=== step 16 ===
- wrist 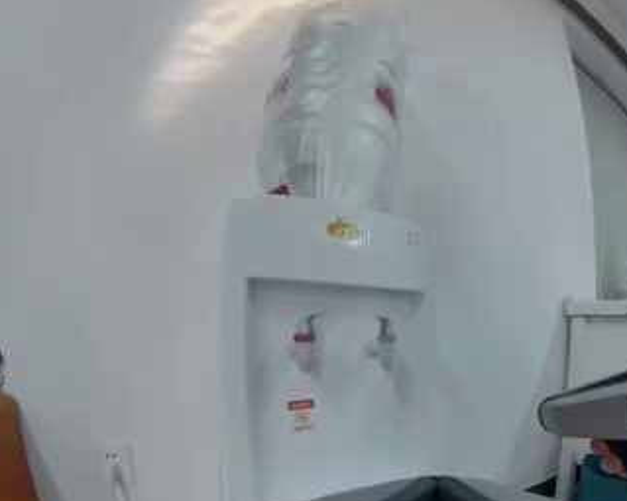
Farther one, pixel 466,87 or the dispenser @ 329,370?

Pixel 466,87

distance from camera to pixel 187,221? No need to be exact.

0.67 metres

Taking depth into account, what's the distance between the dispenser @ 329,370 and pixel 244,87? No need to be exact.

0.70 metres

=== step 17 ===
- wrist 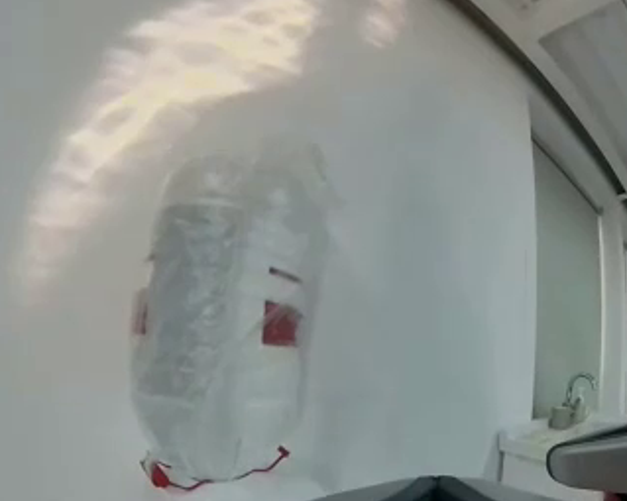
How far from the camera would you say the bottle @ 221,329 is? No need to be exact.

0.37 metres

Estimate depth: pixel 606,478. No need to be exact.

0.07 metres

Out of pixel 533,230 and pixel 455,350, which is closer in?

Pixel 455,350

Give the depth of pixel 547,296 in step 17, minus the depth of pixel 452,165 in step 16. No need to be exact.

0.43 metres

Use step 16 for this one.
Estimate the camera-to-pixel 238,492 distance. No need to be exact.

0.30 metres

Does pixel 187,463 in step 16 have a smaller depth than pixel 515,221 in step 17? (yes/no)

Yes

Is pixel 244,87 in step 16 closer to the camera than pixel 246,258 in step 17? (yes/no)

No

